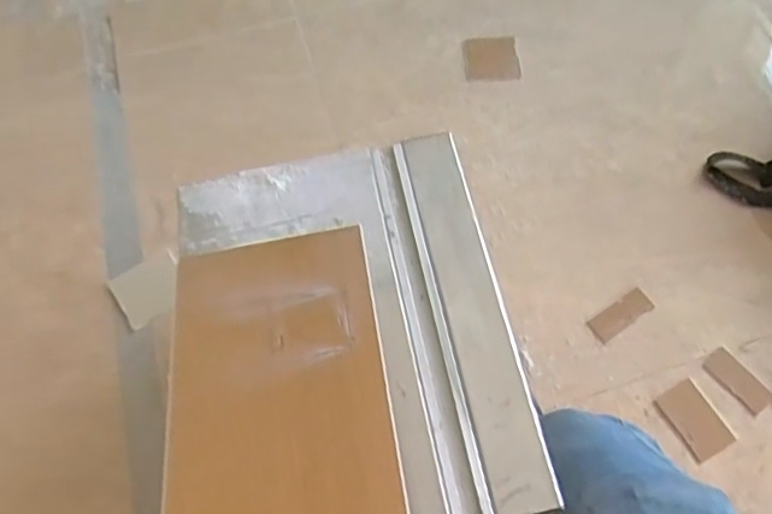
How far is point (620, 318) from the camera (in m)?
0.919
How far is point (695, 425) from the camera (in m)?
0.856
